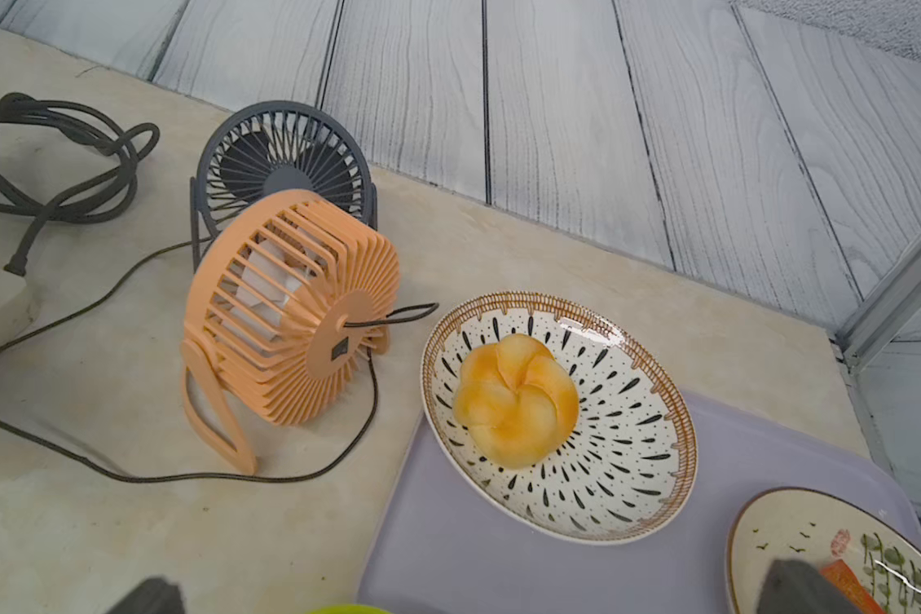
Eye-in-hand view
The distance separating the orange desk fan at (291,315) from the fingertips is 21.2 cm.
